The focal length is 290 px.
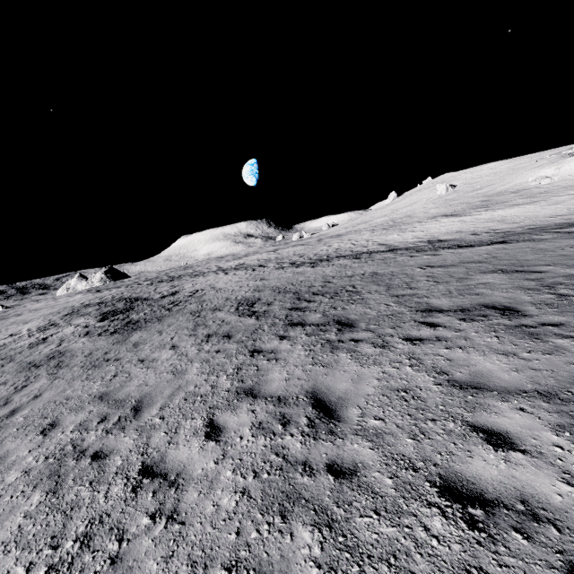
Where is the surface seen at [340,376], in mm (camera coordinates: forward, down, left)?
(5852, 1819, -1088)

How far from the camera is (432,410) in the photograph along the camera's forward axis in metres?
4.33

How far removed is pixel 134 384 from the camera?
759 cm

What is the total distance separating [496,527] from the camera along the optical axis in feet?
8.66

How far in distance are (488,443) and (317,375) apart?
312cm

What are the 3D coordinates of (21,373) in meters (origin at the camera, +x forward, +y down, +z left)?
(10.76, 3.24, 9.97)

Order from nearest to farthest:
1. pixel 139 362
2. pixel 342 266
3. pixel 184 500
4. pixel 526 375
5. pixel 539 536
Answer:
pixel 539 536 → pixel 184 500 → pixel 526 375 → pixel 139 362 → pixel 342 266

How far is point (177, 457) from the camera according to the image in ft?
14.6

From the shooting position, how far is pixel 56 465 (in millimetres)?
4867

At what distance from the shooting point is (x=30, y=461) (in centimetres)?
515

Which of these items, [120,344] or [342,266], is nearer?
[120,344]

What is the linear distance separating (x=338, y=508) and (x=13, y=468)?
5.73m

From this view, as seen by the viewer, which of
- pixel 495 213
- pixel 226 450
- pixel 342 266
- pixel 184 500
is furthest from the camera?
pixel 495 213

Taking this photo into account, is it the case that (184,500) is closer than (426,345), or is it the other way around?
(184,500)

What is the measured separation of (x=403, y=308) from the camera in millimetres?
9195

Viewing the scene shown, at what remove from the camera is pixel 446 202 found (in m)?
49.4

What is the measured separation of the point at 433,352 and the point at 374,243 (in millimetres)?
27445

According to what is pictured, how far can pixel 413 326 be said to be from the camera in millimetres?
7547

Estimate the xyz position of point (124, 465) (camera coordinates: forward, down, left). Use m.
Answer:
(4.52, 2.82, 2.56)

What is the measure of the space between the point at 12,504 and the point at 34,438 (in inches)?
82.8

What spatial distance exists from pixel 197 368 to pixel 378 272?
37.9ft

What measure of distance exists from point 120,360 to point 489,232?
2583cm
